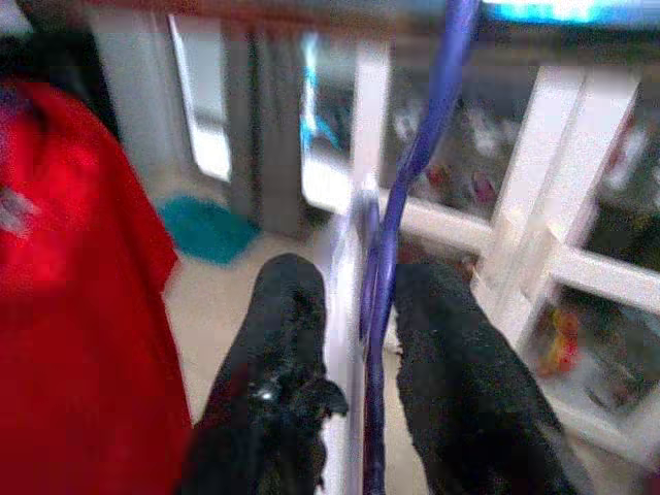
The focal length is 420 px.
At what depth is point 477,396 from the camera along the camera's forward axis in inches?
2.34

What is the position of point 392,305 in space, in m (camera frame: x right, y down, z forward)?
(0.016, 0.015, 0.103)

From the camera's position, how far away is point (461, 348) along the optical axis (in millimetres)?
65

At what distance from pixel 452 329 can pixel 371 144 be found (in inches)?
29.13

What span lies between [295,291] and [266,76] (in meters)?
1.081

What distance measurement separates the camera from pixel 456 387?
62 mm

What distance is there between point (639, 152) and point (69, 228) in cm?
71.4

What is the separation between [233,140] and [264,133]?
0.095 metres

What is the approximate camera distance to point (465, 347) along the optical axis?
6.5 cm

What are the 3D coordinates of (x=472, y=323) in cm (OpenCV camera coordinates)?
(2.5, 1.3, 7.0)

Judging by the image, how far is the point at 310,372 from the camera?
66 mm

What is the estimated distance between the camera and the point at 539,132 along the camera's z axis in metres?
0.615

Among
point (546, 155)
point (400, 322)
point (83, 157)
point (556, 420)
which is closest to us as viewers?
point (556, 420)

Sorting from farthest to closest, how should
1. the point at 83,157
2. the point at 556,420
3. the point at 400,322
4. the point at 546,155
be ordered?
the point at 546,155 → the point at 83,157 → the point at 400,322 → the point at 556,420

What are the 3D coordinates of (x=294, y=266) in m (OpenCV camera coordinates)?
(-0.007, 0.005, 0.088)

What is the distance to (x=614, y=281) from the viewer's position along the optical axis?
65.6 cm

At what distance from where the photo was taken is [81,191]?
0.278 m

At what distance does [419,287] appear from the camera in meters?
0.085

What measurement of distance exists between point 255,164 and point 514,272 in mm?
785

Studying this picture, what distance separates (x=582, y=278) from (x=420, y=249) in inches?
11.86

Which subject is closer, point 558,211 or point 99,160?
point 99,160

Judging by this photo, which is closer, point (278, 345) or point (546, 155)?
point (278, 345)

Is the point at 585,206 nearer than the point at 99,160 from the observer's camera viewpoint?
No
